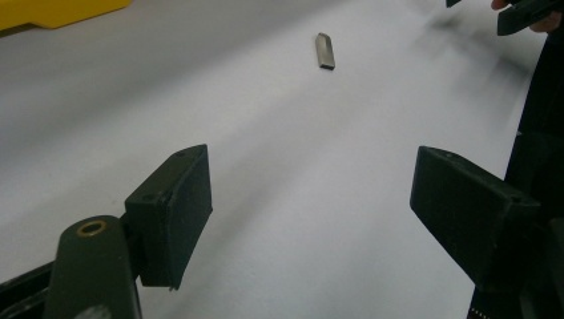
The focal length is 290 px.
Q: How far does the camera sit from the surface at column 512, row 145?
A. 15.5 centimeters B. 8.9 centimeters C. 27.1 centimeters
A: C. 27.1 centimeters
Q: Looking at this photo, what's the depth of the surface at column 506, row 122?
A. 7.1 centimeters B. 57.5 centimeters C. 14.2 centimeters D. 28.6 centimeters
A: D. 28.6 centimeters
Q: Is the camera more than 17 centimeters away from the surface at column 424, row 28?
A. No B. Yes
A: B. Yes
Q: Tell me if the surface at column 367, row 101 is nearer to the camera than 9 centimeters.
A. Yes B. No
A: B. No
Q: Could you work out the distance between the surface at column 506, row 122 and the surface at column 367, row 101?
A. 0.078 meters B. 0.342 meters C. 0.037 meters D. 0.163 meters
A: D. 0.163 meters
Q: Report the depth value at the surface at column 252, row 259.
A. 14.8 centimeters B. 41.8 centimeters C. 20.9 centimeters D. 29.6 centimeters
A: A. 14.8 centimeters
